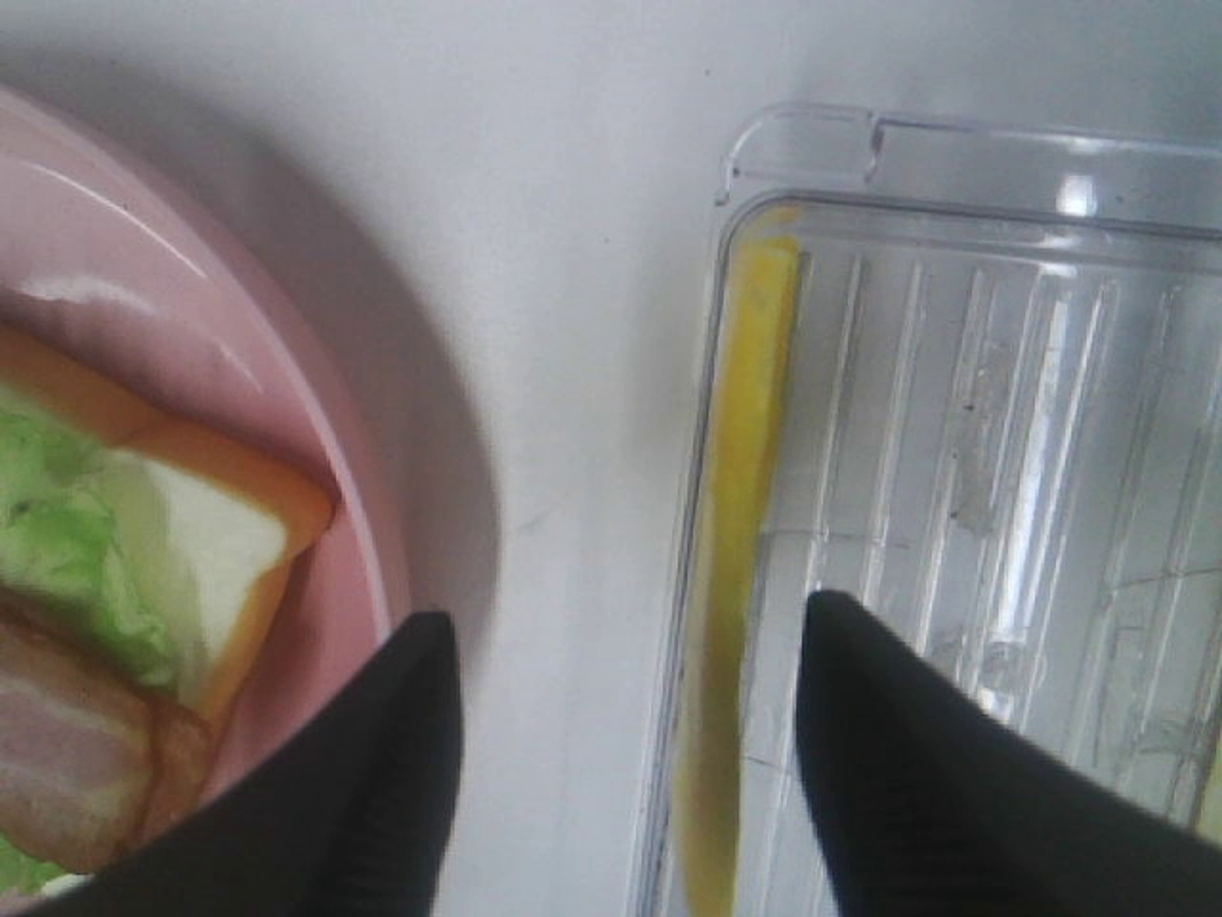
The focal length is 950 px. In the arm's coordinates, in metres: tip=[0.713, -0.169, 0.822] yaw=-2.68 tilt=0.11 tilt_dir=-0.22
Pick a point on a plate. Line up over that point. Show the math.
Plate: at (121, 272)
Where the gripper would land: (634, 470)
Offset right in the image: about -0.100 m
Offset up in the image: about 0.037 m
Image right, in the arm's axes = (cos(yaw), sin(yaw)) = (cos(-2.68), sin(-2.68)) = (-0.895, -0.445)
Image up, in the arm's axes = (-sin(yaw), cos(yaw)) = (0.445, -0.895)
Move = offset right * image right + offset up * image up = -0.100 * (-0.895, -0.445) + 0.037 * (0.445, -0.895) = (0.106, 0.011) m
Target = tip + move = (0.713, -0.169) + (0.106, 0.011) = (0.819, -0.158) m
Length of the move = sqrt(0.106^2 + 0.011^2) = 0.107 m
Already lined up (within 0.02 m)? 0.107 >= 0.02, so no
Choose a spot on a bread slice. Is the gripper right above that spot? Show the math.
Bread slice: at (214, 516)
Where the gripper would land: (634, 470)
Offset right in the image: about -0.076 m
Offset up in the image: about -0.004 m
Image right, in the arm's axes = (cos(yaw), sin(yaw)) = (cos(-2.68), sin(-2.68)) = (-0.895, -0.445)
Image up, in the arm's axes = (-sin(yaw), cos(yaw)) = (0.445, -0.895)
Move = offset right * image right + offset up * image up = -0.076 * (-0.895, -0.445) + (-0.004) * (0.445, -0.895) = (0.066, 0.037) m
Target = tip + move = (0.713, -0.169) + (0.066, 0.037) = (0.779, -0.132) m
Length of the move = sqrt(0.066^2 + 0.037^2) = 0.076 m
Lined up (within 0.02 m)? 0.076 >= 0.02, so no
